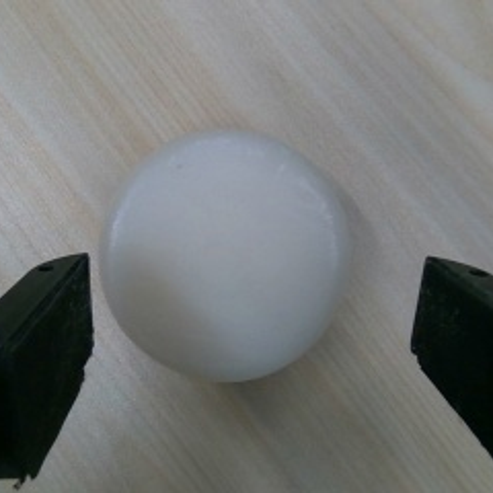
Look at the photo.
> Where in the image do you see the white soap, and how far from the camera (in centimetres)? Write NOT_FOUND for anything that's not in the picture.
(222, 251), 10.8 cm
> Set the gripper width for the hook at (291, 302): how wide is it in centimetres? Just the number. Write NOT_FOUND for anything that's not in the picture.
NOT_FOUND
